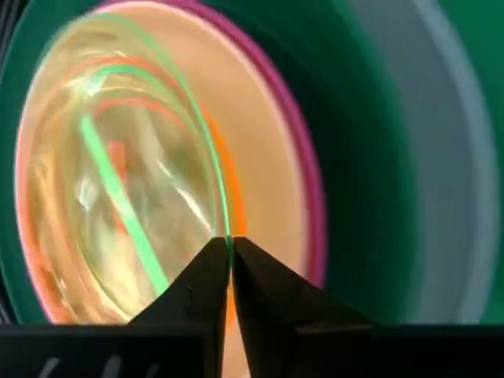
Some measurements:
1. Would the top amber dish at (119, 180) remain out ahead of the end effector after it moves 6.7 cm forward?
No
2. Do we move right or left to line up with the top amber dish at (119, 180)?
Left
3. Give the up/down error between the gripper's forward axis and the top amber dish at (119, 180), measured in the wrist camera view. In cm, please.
Up by 0.8 cm
